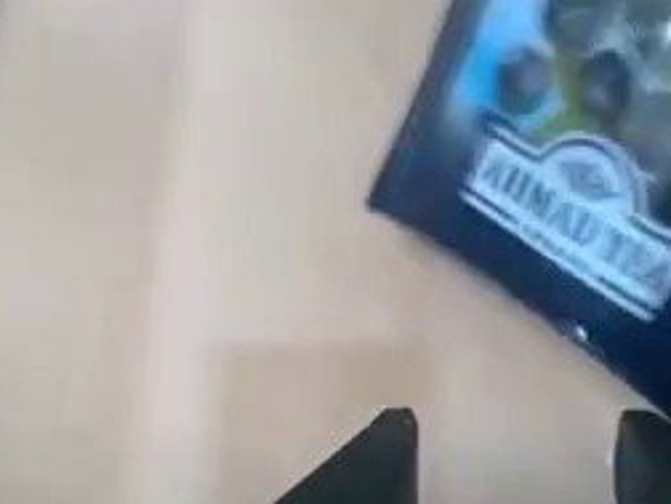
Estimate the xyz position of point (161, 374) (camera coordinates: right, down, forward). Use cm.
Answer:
(-2.7, 1.9, 13.9)

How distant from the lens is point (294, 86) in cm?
15.2

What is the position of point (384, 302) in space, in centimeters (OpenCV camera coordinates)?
(0.8, 0.8, 13.2)

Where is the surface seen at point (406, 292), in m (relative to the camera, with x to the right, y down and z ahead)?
(0.011, 0.006, 0.131)

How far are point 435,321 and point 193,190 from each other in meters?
0.049

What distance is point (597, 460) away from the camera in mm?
111

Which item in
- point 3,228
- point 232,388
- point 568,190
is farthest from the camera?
point 3,228

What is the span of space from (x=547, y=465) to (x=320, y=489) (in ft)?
0.140

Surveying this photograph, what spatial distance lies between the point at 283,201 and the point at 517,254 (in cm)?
4.4

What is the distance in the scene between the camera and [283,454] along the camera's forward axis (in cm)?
12.7

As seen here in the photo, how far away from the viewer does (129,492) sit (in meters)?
0.133

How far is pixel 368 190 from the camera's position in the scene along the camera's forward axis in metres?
0.140

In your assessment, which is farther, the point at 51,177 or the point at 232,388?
the point at 51,177

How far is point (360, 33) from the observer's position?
15.2 cm

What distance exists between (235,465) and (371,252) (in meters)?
0.038

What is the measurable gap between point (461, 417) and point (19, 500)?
0.232 ft

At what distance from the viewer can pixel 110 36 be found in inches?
6.65

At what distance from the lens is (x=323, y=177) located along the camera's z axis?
0.471 ft

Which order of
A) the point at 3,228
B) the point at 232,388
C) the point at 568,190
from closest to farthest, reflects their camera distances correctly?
the point at 568,190, the point at 232,388, the point at 3,228

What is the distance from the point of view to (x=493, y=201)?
0.382 feet

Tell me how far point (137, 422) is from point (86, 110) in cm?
5.9

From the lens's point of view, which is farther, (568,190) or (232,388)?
(232,388)
